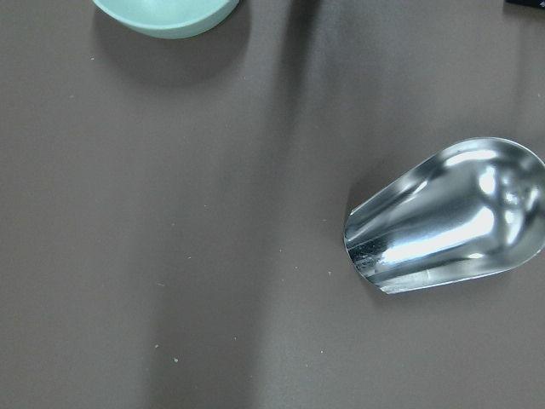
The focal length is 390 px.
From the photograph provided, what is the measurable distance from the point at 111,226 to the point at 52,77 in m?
0.14

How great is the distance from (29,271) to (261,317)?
0.20 meters

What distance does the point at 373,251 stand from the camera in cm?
31.0

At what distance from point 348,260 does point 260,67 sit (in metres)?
0.18

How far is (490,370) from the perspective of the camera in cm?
31.1

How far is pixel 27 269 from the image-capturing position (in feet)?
1.08

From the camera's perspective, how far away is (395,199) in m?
0.30

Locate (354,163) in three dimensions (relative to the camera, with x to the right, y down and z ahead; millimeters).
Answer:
(67, -33, 325)

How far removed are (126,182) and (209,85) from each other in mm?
107

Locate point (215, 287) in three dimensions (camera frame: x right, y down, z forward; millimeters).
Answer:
(-47, 69, 323)

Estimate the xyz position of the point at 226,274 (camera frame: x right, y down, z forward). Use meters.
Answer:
(-0.038, 0.059, 0.323)

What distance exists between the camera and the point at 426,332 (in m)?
0.32

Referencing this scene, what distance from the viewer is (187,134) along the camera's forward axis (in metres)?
0.33

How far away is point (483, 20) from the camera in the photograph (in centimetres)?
32.7

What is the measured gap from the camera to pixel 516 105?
322 millimetres

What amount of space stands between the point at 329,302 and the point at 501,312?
0.14 meters

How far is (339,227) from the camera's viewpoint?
0.32 metres

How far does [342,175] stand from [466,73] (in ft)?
0.43
